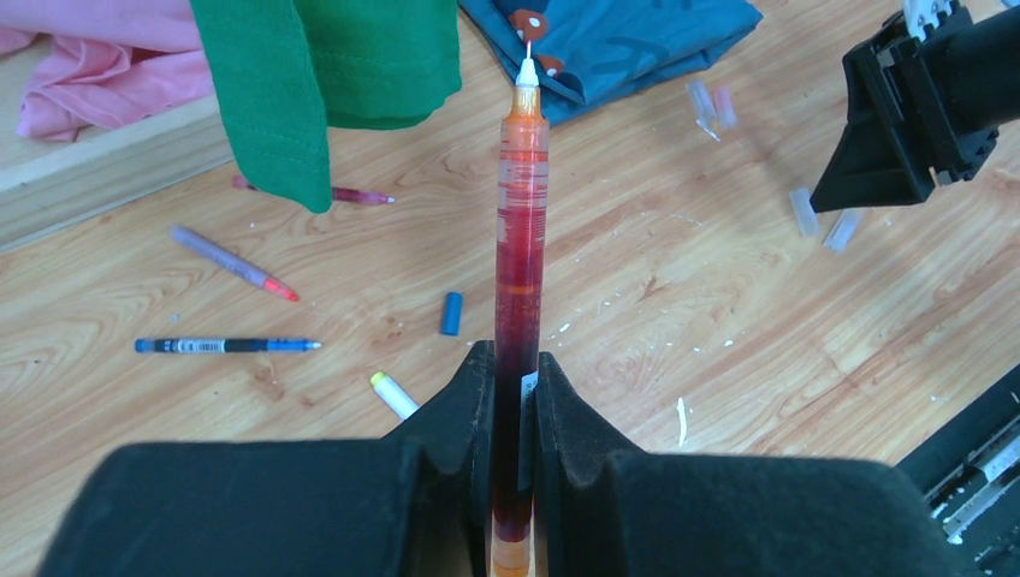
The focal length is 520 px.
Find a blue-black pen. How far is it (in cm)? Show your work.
Position in the image: (147, 345)
Edge pixels: (135, 346), (320, 346)
Span in the image = 320 - 135 = 185 px
Real span ≈ 12.0 cm
Distance from the camera = focal length × real span / span in the image = 520 × 12.0 / 185 = 33.7 cm
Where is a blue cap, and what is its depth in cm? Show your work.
Position in the image: (455, 299)
Edge pixels: (449, 335), (454, 292)
Span in the image = √((454 - 449)² + (335 - 292)²) = 43 px
Real span ≈ 3.1 cm
Distance from the camera = focal length × real span / span in the image = 520 × 3.1 / 43 = 37.5 cm
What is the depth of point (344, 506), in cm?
3.2
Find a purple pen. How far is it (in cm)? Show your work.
Position in the image: (185, 235)
Edge pixels: (171, 228), (298, 299)
Span in the image = √((298 - 171)² + (299 - 228)²) = 145 px
Real span ≈ 10.5 cm
Distance from the camera = focal length × real span / span in the image = 520 × 10.5 / 145 = 37.7 cm
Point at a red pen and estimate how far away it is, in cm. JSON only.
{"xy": [349, 195], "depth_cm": 38.9}
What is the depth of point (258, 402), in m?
0.35
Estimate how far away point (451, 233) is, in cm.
39.5
